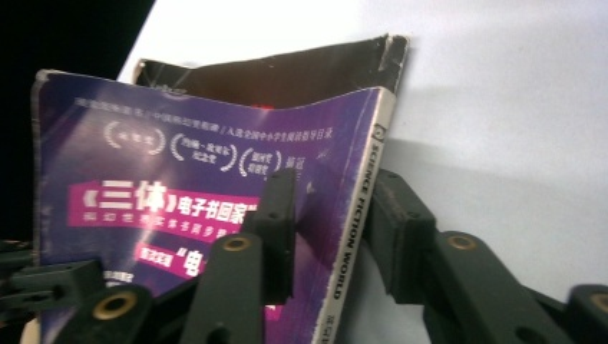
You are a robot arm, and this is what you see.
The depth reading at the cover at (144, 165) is 0.168 meters.
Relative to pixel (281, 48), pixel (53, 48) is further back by 0.680 meters.
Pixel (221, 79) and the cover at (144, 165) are 0.072 meters apart.
